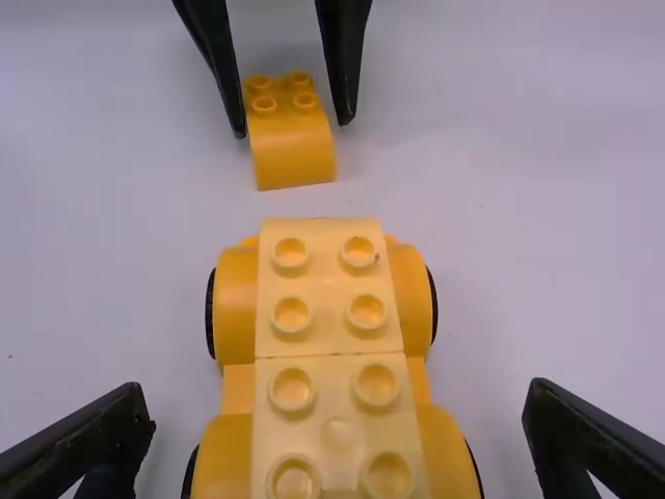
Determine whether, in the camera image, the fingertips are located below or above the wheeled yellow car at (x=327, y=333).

below

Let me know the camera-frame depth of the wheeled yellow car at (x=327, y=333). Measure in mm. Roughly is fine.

88 millimetres

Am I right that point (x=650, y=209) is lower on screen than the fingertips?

no

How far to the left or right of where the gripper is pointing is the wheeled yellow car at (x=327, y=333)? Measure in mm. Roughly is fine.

2 millimetres left

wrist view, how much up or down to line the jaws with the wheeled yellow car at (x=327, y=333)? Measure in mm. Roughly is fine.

19 millimetres up

